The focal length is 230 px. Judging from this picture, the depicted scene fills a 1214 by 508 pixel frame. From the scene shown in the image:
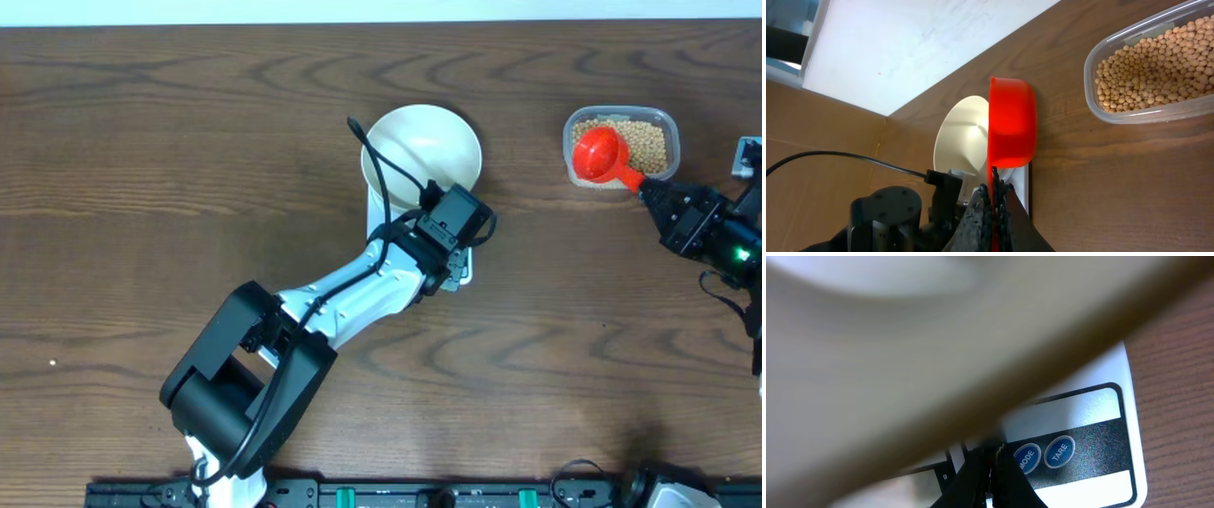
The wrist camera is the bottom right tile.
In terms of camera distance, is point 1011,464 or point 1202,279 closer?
point 1011,464

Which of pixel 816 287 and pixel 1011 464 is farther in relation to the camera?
pixel 816 287

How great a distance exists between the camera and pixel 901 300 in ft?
0.338

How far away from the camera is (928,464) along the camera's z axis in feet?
0.313

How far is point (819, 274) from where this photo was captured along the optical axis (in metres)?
0.104

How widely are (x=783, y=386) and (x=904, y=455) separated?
0.211 feet

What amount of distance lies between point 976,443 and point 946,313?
0.196ft

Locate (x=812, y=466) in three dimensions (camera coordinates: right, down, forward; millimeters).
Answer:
(-83, 39, 105)

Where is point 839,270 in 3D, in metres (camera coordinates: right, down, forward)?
(-0.071, -0.052, 0.104)

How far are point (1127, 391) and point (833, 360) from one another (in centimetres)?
12.8

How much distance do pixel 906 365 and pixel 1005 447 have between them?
0.057 m

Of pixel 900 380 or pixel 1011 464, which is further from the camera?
pixel 900 380

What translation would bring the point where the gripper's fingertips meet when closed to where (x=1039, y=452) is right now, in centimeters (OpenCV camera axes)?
(2.1, -0.5, -0.2)

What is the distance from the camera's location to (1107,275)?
10.6 centimetres

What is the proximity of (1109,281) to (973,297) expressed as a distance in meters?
0.065

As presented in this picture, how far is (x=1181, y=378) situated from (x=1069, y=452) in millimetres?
68

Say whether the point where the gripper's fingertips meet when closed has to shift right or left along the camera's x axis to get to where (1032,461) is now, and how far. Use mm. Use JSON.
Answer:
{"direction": "right", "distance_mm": 18}

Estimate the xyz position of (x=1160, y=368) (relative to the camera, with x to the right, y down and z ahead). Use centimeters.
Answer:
(8.1, -0.6, 10.9)

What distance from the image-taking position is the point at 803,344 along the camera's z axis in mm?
104

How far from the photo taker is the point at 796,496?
0.344 feet

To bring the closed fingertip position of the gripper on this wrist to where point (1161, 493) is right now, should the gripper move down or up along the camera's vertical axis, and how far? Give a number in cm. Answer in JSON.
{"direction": "down", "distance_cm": 2.1}

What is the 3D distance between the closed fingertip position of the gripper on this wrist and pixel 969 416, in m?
0.022

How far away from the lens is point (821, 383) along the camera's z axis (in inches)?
4.08

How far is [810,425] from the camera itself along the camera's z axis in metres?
0.104

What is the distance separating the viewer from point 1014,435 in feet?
0.304
